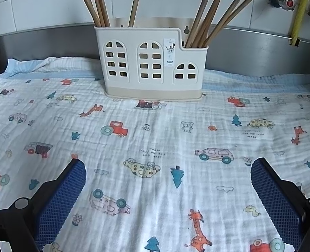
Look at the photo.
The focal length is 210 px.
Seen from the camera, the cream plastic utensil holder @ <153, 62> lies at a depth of 33.5 centimetres.
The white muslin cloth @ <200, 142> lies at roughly 30.7 centimetres from the camera.
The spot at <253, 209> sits 21.7 centimetres from the camera.
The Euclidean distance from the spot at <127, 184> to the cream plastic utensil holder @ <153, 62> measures 20.1 centimetres.
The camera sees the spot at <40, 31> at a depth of 45.0 centimetres.
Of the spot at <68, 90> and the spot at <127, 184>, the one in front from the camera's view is the spot at <127, 184>.
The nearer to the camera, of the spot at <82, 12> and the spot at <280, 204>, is the spot at <280, 204>.
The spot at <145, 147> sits 30.0 centimetres from the camera.
